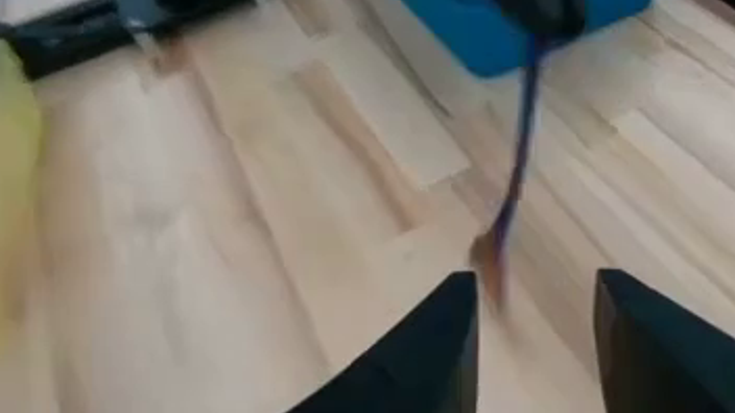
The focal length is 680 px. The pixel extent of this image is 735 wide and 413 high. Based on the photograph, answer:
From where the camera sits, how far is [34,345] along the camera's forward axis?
1.415 ft

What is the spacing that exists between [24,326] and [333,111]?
23.6 cm

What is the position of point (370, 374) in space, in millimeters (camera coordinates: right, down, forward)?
(1, 17, 71)

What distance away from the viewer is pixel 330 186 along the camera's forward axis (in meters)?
0.46

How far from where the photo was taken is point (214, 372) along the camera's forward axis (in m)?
0.39

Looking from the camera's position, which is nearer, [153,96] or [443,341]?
[443,341]

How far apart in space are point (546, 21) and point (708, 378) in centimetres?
12.0

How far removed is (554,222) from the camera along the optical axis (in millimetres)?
396

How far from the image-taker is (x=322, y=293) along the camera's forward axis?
0.40m

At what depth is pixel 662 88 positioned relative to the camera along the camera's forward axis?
44.7 cm

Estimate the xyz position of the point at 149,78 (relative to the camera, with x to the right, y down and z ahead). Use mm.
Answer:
(-176, -107, 591)

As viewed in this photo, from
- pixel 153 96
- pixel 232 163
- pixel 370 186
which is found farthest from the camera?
pixel 153 96

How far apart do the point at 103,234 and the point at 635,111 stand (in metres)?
0.36

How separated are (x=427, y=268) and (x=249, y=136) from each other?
0.610 feet

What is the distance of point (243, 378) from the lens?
0.38 metres

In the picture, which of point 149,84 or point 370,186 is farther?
point 149,84

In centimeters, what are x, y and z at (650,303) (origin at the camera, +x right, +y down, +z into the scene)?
(3.8, 1.3, 8.8)

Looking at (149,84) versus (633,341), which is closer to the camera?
(633,341)

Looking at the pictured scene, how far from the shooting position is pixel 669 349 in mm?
73

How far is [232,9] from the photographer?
0.63 meters

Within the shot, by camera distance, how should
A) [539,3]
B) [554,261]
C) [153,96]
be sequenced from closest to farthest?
[539,3]
[554,261]
[153,96]

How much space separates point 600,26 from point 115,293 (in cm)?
38.5
